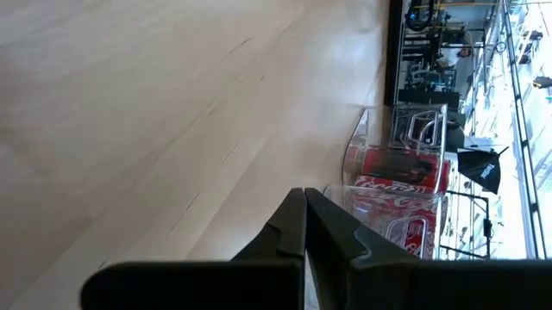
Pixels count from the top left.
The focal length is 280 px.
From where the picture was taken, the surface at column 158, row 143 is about 10 cm away.
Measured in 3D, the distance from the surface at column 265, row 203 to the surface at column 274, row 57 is 9 cm.
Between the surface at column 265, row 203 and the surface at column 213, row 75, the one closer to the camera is the surface at column 213, row 75.
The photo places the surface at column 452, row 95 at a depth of 370 cm.
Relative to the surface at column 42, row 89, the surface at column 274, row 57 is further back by 9 cm.
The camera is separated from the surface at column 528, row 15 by 388 cm.
